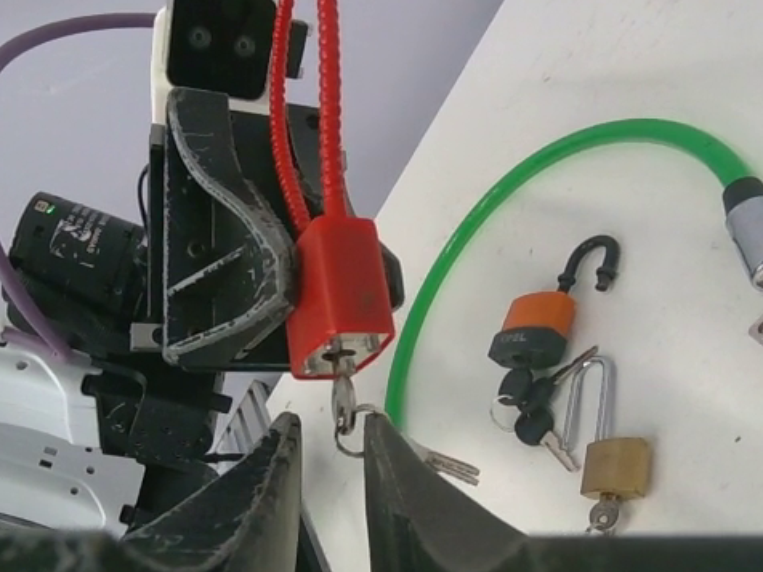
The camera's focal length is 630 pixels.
<question>Going by the photo, to move the key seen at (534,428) to where the silver cylinder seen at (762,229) is, would you go right or left?</question>
<answer>Right.</answer>
<question>To be at the key, must the rigid red lock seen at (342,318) go farther from the camera or closer to it?</question>
<answer>Farther.</answer>
<question>Which way along the image's horizontal axis does the key need to go to meet the rigid red lock? Reply with left or right.</question>
<answer>Left.</answer>
<question>The silver cylinder remains still. In the picture, must the key travel down or up to get to it?</question>
<answer>Up.</answer>
